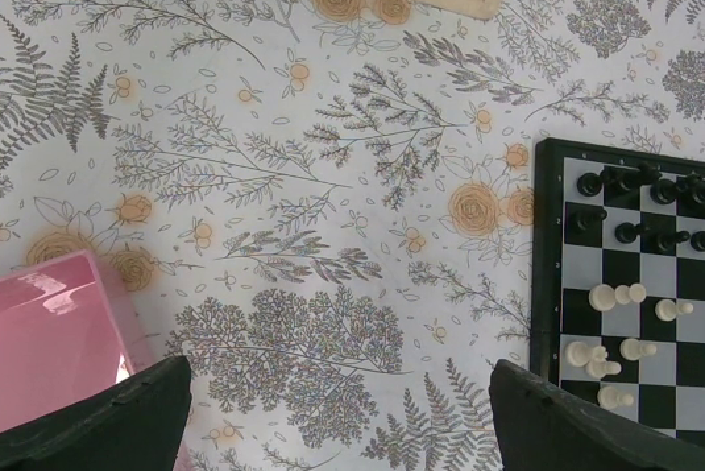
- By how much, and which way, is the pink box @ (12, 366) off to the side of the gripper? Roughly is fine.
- For the fingers to line up with the pink box @ (12, 366), the hand should shift 197 millimetres left.
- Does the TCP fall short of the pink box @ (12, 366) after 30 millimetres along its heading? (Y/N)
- Y
